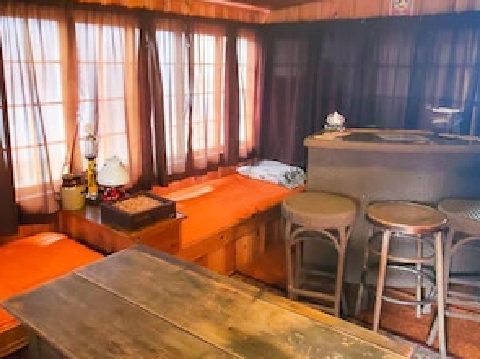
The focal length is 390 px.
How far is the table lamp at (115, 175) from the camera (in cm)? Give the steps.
Endpoints: (113, 155), (113, 200)
Physical size ≈ 29.7 cm
Apparent size = 200 − 155 = 45 px
Distance from the camera = focal length × physical size / apparent size = 390 × 29.7 / 45 = 257.4 cm
